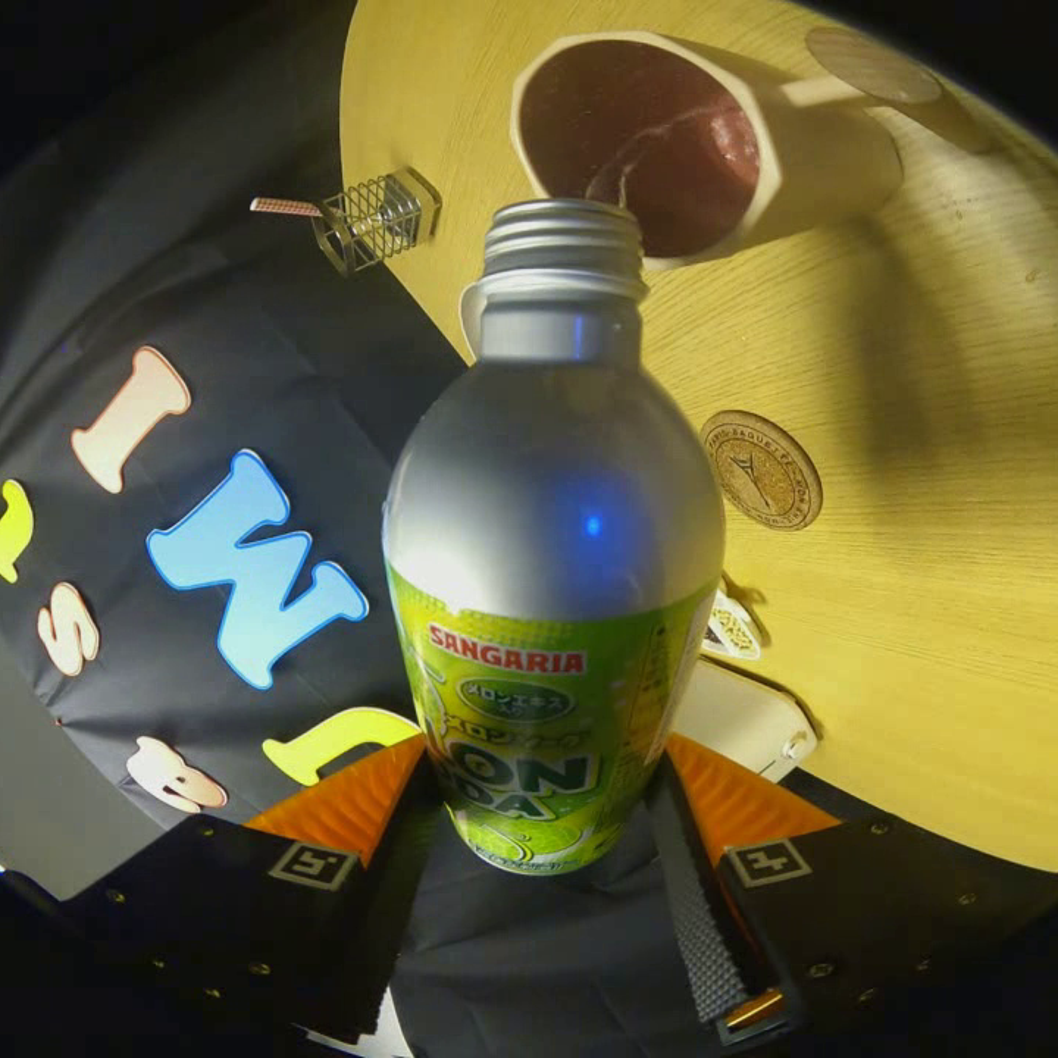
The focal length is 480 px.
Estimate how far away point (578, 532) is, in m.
0.069
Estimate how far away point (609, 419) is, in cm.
7.2
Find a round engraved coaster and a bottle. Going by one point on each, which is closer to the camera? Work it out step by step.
Round engraved coaster: at (761, 469), depth ~ 31.8 cm
Bottle: at (554, 588), depth ~ 7.0 cm
Comparison: 7.0 < 31.8
Closer: bottle
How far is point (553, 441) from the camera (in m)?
0.070
